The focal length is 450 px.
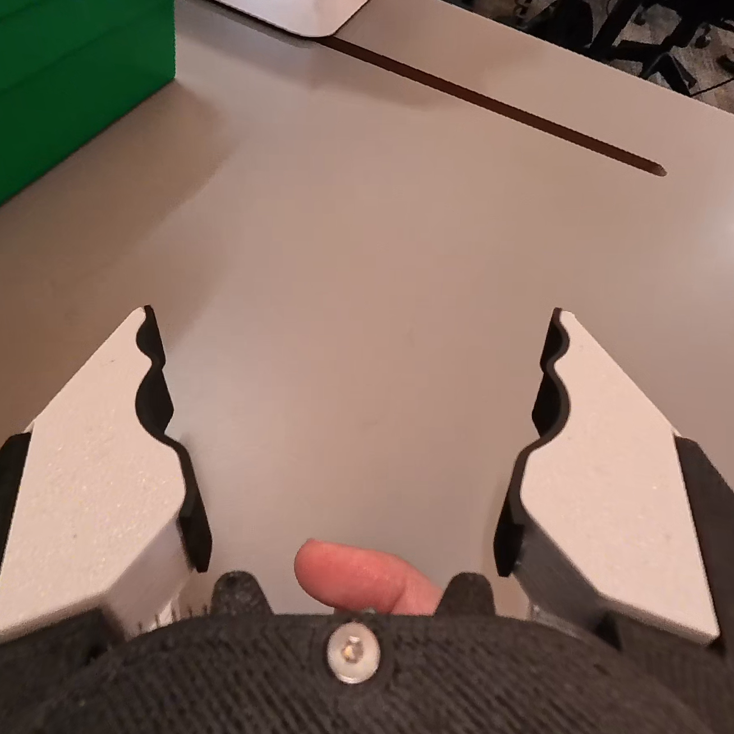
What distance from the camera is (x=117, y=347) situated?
0.102 m

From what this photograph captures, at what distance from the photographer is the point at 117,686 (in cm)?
4.9

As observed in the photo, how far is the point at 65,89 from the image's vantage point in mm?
211

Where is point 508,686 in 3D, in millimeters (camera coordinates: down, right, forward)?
(33, 15, 50)

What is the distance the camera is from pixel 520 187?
1.059 feet

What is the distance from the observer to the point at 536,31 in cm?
164.3

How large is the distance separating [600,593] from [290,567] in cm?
13.3

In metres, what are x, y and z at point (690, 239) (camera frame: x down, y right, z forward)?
(-0.097, 0.241, 0.340)

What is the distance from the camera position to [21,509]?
0.225 feet

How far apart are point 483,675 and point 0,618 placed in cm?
5.8

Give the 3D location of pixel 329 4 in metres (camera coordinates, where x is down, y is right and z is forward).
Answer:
(-0.329, -0.034, 0.387)

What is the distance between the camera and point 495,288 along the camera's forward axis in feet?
0.876

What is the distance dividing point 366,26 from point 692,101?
349 mm

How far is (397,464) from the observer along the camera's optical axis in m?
0.202

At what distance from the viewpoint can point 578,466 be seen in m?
0.079
